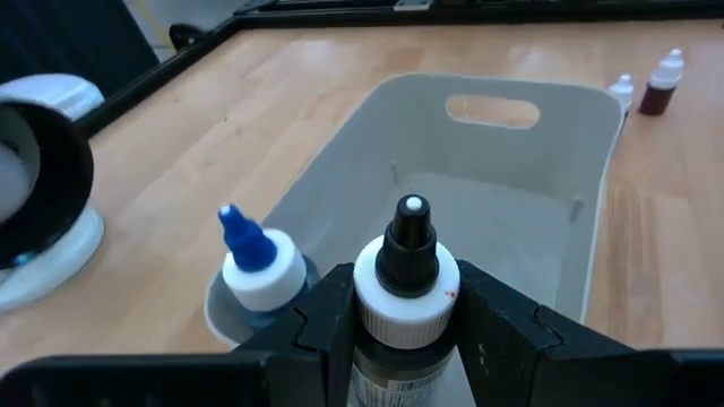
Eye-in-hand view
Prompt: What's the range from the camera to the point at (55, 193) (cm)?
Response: about 26.0 centimetres

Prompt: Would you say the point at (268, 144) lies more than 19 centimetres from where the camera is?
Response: yes

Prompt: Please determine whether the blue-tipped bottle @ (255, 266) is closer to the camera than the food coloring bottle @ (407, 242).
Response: no

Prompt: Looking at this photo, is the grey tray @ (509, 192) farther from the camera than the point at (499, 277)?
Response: yes

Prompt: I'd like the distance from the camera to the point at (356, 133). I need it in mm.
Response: about 242 millimetres

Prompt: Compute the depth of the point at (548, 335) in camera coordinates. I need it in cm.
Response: about 6.2 centimetres

